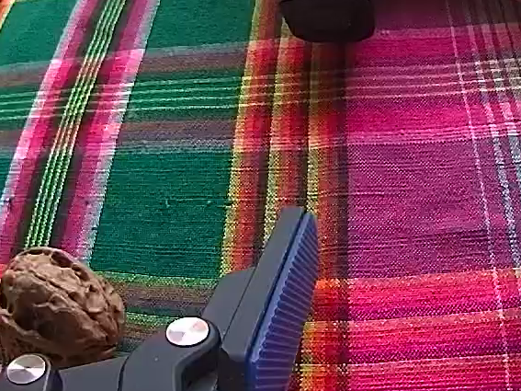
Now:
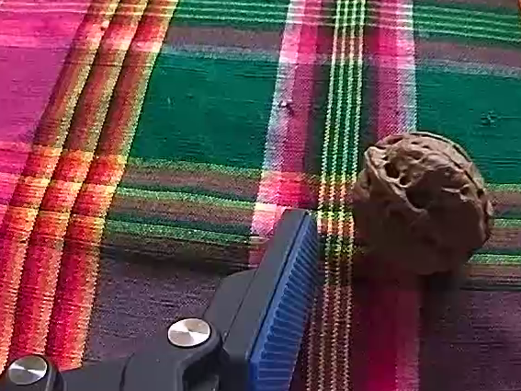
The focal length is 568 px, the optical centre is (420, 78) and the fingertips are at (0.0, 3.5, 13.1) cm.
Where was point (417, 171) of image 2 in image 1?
[12, 293]
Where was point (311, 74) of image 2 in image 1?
[32, 169]
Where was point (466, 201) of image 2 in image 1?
[61, 313]
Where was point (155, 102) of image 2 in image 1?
out of view
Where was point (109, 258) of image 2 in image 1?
out of view
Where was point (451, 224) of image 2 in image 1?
[52, 334]
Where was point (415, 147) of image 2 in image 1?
[17, 267]
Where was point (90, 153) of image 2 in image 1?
out of view
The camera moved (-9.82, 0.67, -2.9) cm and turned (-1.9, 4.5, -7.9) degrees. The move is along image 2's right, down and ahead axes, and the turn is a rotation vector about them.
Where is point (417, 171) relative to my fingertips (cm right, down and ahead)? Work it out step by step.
Match in image 1: (12, 293)
Lens distortion: too large to triangulate
Depth ≈ 11.5 cm
Right of the camera = (x - centre x) * depth / focal length = (417 - 420) * 11.5 / 568 = -0.1 cm
Down from the camera = (y - centre y) * depth / focal length = (171 - 78) * 11.5 / 568 = 1.9 cm
Offset = (right, down, depth) - fingertips = (-0.1, 1.9, 11.5) - (0.0, 3.5, 13.1) = (-0.1, -1.6, -1.6) cm
Would closing now pinch that exact spot? no
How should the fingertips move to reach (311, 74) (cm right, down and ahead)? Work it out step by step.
Match in image 1: (32, 169)
Lens distortion: too large to triangulate
Depth ≈ 15.9 cm
Right of the camera = (x - centre x) * depth / focal length = (311 - 420) * 15.9 / 568 = -3.1 cm
Down from the camera = (y - centre y) * depth / focal length = (74 - 78) * 15.9 / 568 = -0.1 cm
Offset = (right, down, depth) - fingertips = (-3.1, -0.1, 15.9) - (0.0, 3.5, 13.1) = (-3.1, -3.6, 2.8) cm
Would closing now pinch that exact spot? no
